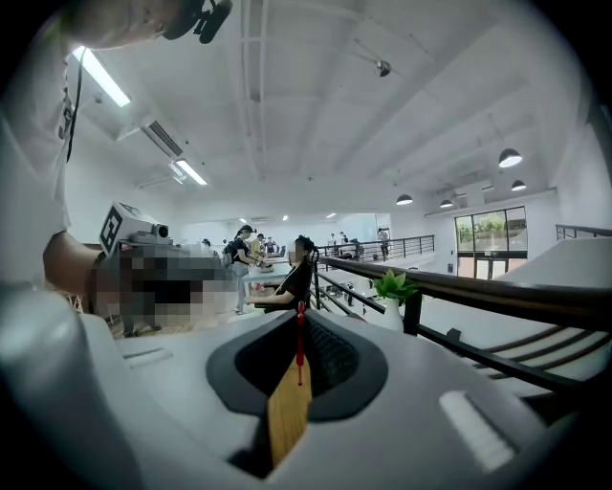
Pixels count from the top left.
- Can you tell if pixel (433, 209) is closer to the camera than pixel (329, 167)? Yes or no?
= No
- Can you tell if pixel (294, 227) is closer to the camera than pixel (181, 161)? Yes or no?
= No
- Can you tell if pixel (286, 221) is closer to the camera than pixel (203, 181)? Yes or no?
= No
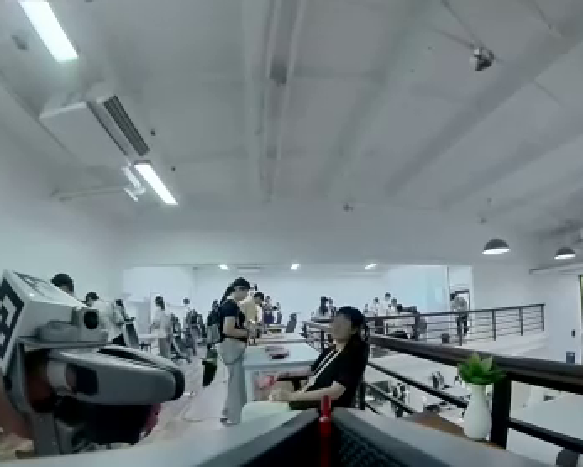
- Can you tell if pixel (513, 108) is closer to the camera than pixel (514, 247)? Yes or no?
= Yes
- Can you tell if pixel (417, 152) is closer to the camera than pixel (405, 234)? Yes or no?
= Yes
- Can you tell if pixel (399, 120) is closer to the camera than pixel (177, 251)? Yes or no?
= Yes
